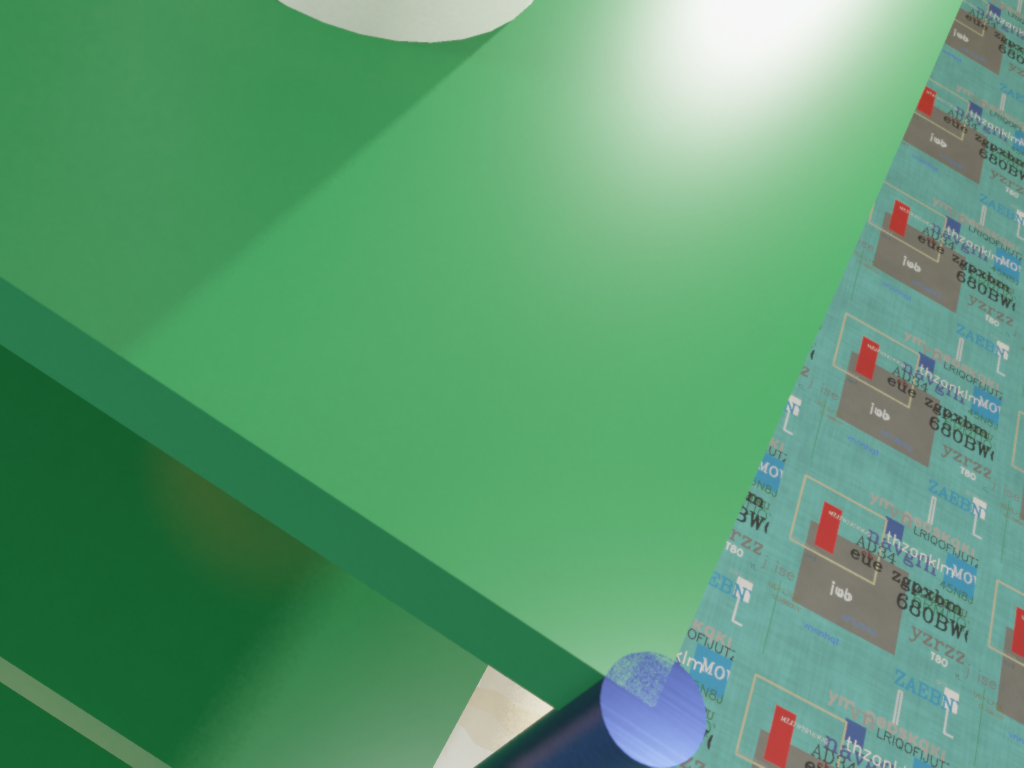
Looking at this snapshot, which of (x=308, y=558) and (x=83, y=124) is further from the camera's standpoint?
(x=308, y=558)

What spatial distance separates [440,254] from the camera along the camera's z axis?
19.2cm

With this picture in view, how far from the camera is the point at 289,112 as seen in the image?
19.5 centimetres

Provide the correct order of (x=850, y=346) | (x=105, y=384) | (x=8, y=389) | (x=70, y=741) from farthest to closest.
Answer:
1. (x=850, y=346)
2. (x=70, y=741)
3. (x=8, y=389)
4. (x=105, y=384)

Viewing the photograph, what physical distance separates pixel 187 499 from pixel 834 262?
0.16m

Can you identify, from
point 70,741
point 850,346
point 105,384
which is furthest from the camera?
point 850,346

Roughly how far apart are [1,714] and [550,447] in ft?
0.93

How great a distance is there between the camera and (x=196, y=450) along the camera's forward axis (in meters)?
0.17

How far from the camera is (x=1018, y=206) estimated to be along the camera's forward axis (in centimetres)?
218.8

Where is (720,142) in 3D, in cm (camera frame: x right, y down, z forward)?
(3.6, -4.2, 22.7)

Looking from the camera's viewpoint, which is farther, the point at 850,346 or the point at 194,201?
the point at 850,346

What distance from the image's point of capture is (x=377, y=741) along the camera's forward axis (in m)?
0.29

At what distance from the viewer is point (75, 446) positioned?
11.93 inches

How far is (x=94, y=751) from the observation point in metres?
0.40

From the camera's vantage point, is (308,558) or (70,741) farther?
(70,741)

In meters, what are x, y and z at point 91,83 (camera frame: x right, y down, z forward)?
(-0.059, -0.042, 0.184)

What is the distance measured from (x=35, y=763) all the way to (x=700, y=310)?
0.29m

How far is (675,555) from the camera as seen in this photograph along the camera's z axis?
18.1cm

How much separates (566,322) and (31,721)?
28.1 centimetres

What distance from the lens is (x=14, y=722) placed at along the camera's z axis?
399mm

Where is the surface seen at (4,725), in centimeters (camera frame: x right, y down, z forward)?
(-15.3, 10.3, 39.7)

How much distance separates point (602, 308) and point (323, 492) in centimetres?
5.5

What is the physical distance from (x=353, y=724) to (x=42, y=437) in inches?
3.81
